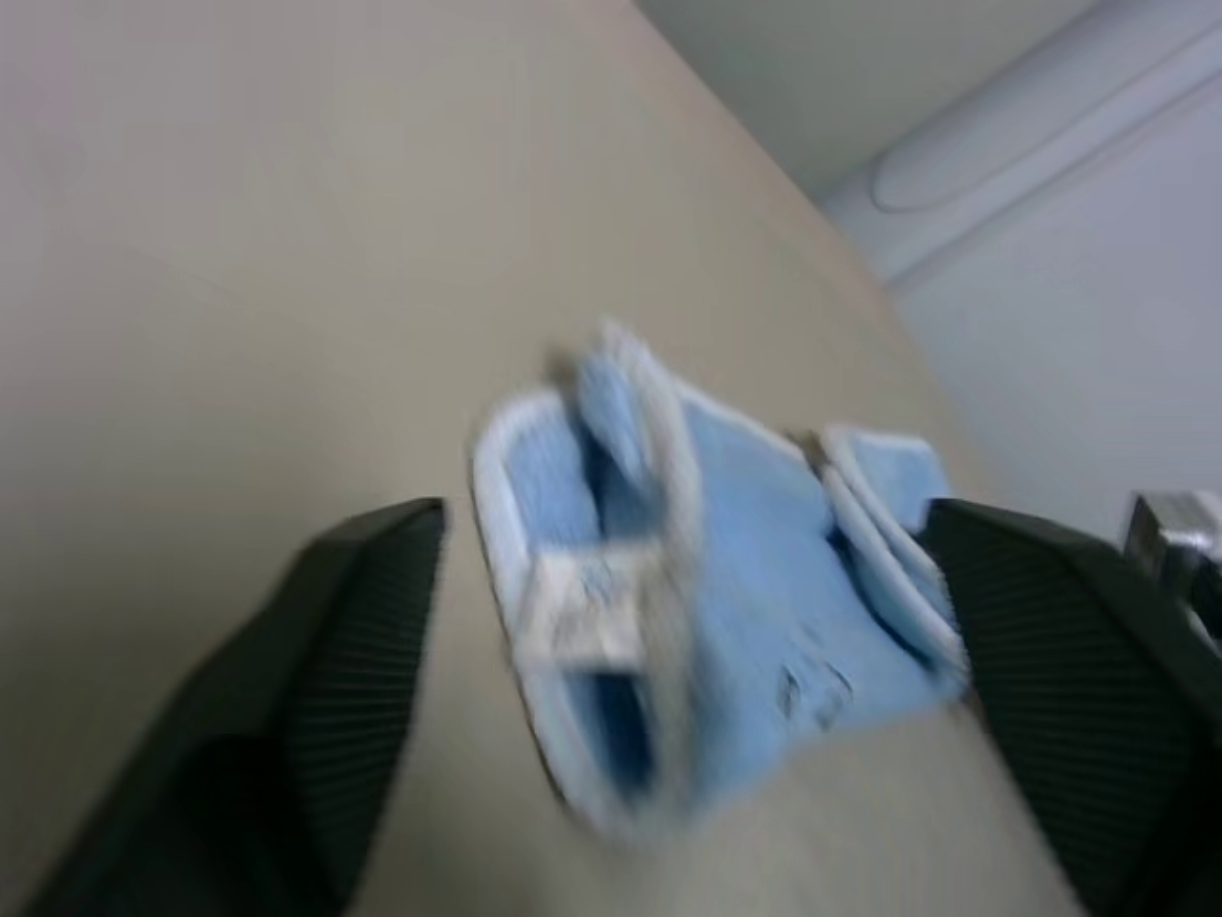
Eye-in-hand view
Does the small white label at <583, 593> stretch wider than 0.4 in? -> yep
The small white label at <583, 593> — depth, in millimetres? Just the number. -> 153
